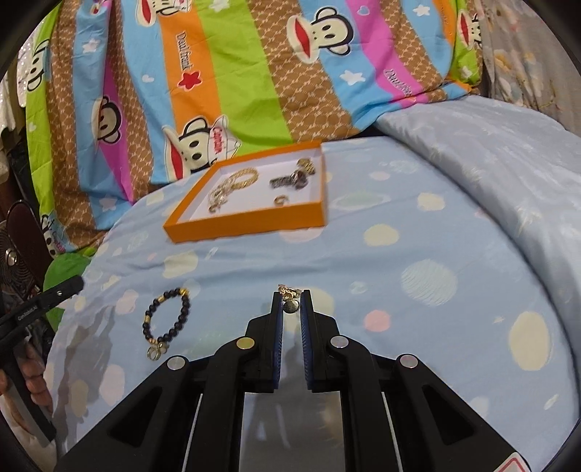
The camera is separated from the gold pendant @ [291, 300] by 12.8 centimetres.
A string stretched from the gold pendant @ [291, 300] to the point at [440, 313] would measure 11.1 centimetres.
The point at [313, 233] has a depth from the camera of 23.0 centimetres.
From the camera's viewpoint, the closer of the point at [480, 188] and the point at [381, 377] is the point at [381, 377].
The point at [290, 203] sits 28.4 centimetres from the camera.
